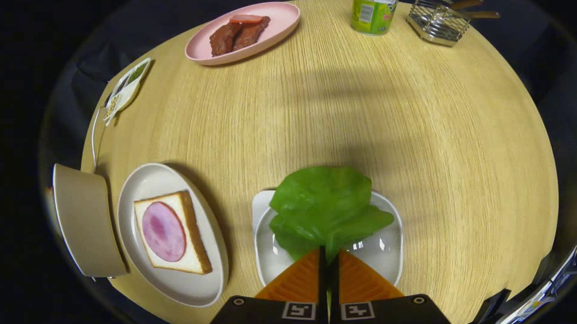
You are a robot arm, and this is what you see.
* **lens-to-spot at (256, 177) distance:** 21 centimeters
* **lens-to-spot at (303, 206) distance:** 16 centimeters
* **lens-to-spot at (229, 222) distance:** 20 centimeters
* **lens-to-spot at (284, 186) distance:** 17 centimeters
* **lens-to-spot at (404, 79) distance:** 21 centimeters
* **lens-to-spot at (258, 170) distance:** 21 centimeters
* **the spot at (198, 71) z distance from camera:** 29 centimeters
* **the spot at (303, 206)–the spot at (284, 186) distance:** 3 centimeters
